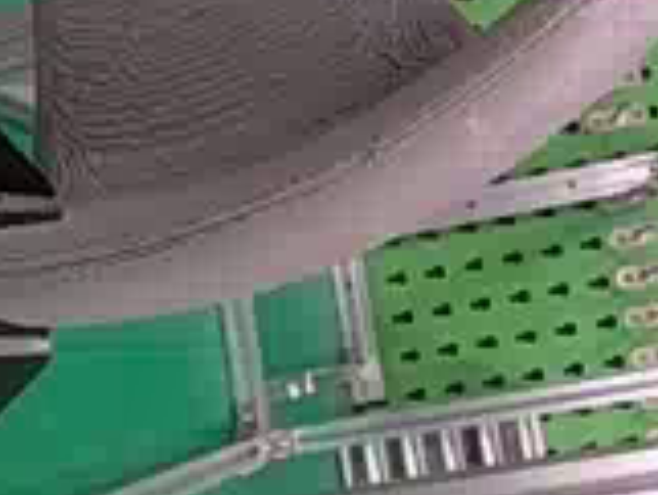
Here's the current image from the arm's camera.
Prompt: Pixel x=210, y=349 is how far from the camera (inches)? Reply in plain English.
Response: Pixel x=210, y=349 appears at a camera distance of 26.5 inches.

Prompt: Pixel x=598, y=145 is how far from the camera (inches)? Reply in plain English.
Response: Pixel x=598, y=145 appears at a camera distance of 43.2 inches.

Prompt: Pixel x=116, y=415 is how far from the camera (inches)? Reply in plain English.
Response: Pixel x=116, y=415 appears at a camera distance of 19.8 inches.

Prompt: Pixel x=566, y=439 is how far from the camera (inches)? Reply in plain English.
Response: Pixel x=566, y=439 appears at a camera distance of 41.8 inches.

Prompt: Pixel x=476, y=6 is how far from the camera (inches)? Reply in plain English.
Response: Pixel x=476, y=6 appears at a camera distance of 45.1 inches.

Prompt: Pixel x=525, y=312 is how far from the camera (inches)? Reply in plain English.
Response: Pixel x=525, y=312 appears at a camera distance of 43.2 inches.

